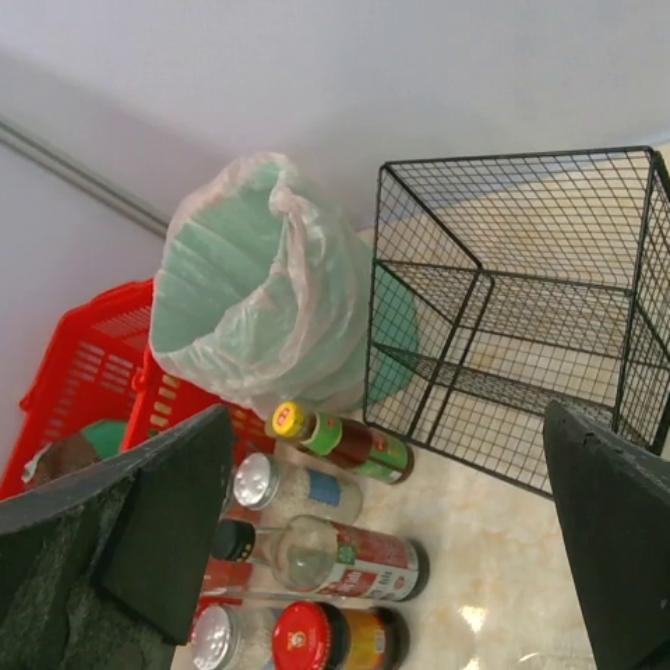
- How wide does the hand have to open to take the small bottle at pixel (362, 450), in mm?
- 48 mm
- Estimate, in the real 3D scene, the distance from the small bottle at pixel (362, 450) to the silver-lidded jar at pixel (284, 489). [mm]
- 91 mm
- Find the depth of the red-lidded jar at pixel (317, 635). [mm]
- 467 mm
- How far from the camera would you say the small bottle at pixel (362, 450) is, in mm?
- 579 mm
